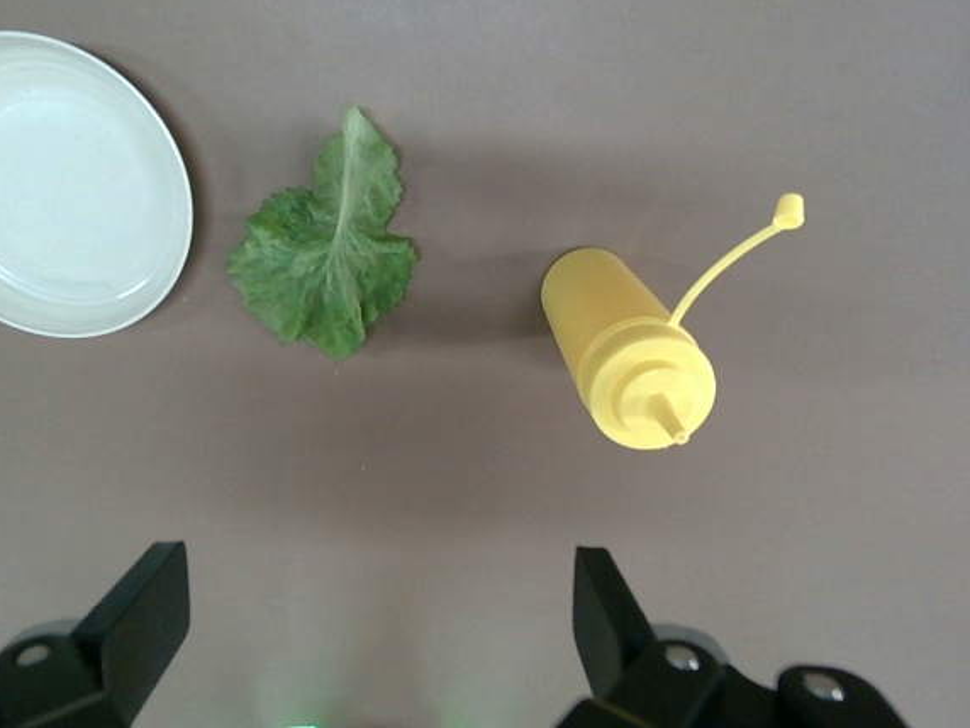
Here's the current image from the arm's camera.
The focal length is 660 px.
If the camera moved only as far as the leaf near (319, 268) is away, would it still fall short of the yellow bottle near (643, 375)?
no
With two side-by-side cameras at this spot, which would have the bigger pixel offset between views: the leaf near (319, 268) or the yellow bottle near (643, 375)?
the yellow bottle
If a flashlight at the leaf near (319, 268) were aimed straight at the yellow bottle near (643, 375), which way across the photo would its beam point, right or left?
right
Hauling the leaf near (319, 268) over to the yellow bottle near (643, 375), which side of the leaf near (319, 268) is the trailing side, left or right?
left
